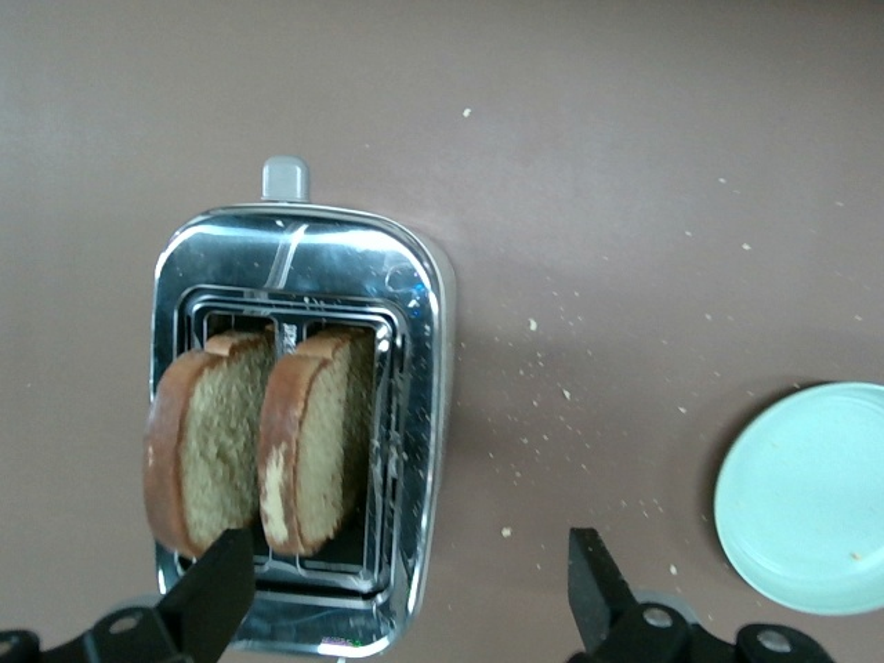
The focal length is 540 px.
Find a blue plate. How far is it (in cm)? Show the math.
Pixel: (799, 491)
Edges: (799, 392), (799, 609)
Size in pixels = 609 - 392 = 217 px
Actual size ≈ 18.9 cm
Depth = focal length * actual size / size in pixels = 540 * 18.9 / 217 = 47.0 cm
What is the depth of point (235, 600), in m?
0.14
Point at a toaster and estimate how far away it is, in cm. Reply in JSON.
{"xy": [290, 263], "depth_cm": 26.2}
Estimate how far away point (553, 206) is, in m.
0.43
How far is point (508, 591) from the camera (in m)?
0.48
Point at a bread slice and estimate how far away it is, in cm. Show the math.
Pixel: (200, 438)
Edges: (192, 557), (215, 336)
Size in pixels = sqrt((215 - 192)^2 + (557 - 336)^2) = 222 px
Actual size ≈ 10.5 cm
Depth = focal length * actual size / size in pixels = 540 * 10.5 / 222 = 25.5 cm
